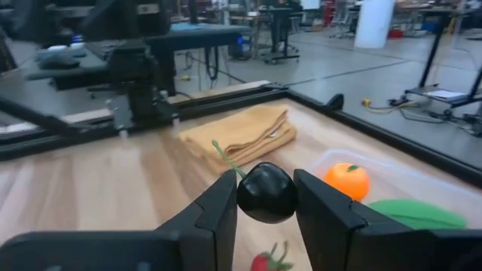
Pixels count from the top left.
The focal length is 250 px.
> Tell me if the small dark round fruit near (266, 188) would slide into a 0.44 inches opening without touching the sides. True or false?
False
